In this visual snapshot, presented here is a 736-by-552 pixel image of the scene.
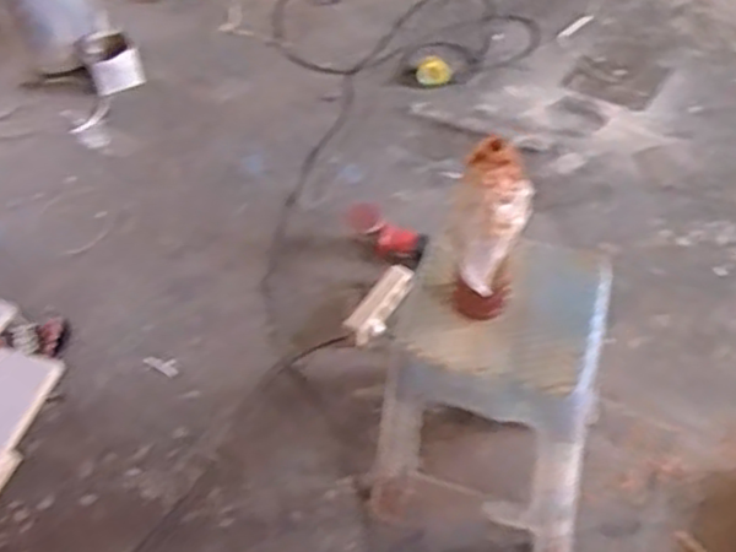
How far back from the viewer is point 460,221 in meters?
1.15

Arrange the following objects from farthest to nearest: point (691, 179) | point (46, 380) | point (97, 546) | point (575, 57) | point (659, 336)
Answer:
point (575, 57) → point (691, 179) → point (659, 336) → point (97, 546) → point (46, 380)

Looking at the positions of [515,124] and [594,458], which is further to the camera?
[515,124]

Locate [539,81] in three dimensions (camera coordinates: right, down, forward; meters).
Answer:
(0.466, -0.531, 2.376)

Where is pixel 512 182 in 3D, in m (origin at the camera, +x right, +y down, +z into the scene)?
(0.183, -0.120, 1.113)

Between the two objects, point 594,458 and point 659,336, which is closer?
point 594,458

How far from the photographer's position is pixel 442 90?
7.749ft

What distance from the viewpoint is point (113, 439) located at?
173.1cm

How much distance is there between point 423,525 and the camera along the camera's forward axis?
154.1cm

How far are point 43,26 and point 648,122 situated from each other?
1757mm

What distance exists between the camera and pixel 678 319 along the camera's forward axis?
1.86 meters

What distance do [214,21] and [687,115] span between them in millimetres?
1362

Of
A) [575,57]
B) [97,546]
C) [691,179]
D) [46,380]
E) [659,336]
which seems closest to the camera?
[46,380]

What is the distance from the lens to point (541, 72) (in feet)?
7.89

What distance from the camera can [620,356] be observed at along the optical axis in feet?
5.92

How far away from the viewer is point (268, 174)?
219.7cm

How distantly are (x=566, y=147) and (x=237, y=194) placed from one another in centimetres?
83.2

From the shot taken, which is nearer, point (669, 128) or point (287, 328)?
point (287, 328)

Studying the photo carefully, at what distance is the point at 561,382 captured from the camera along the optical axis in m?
1.23

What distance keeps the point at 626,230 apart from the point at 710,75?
2.112 feet

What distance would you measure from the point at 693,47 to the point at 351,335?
4.464 feet

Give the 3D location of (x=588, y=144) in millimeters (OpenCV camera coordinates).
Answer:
(550, -331, 2192)

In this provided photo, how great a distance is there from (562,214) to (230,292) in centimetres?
79.2
